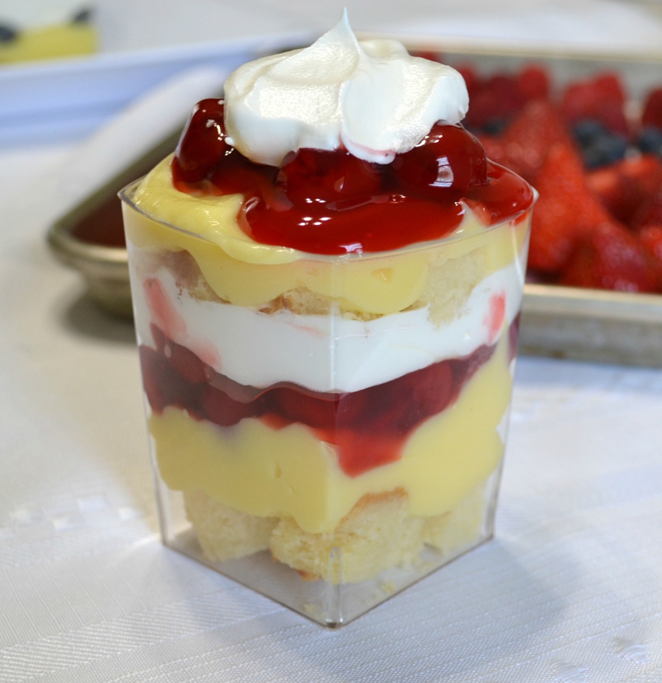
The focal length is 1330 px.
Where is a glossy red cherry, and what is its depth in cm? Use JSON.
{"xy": [328, 179], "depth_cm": 21.5}
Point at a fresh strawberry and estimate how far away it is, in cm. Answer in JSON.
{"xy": [561, 210], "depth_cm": 35.6}
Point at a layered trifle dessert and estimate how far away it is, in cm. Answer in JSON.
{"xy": [327, 321], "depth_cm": 21.6}
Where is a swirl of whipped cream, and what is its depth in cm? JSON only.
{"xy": [340, 99], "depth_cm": 22.0}
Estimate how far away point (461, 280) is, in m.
0.225
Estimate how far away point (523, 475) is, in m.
0.291
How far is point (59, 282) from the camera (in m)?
0.383
